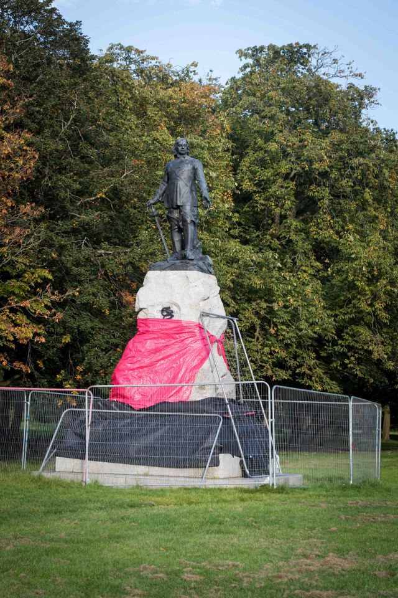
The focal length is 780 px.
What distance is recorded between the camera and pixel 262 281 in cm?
2297

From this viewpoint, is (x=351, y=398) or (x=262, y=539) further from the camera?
(x=351, y=398)

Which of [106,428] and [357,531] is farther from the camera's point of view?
[106,428]

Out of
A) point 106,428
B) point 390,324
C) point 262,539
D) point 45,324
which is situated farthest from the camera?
point 390,324

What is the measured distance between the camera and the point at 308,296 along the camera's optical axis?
2328 centimetres

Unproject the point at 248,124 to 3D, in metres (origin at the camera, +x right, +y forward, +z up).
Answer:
(1.68, 26.61, 5.93)

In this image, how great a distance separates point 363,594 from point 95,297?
14.2 m

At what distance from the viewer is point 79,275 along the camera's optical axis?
63.4ft

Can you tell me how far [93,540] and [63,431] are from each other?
552 centimetres

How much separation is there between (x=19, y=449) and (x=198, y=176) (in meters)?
5.82

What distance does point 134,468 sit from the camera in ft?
39.2

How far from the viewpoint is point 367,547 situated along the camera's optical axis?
7.66m

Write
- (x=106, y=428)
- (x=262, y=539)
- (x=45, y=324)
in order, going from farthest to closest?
(x=45, y=324)
(x=106, y=428)
(x=262, y=539)

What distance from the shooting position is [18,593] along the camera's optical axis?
583 cm

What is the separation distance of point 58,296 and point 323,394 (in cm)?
704

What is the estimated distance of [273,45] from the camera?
28750 mm

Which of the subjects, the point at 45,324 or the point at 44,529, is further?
the point at 45,324

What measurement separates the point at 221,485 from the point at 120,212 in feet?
37.9

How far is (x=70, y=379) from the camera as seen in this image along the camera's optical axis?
19531mm

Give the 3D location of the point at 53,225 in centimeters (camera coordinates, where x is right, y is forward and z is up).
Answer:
(-362, 1939, 183)

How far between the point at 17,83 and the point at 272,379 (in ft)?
35.9

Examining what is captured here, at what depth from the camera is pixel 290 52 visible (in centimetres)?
2878

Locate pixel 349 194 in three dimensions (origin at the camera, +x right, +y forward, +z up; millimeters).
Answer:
(5007, 26078, 3473)
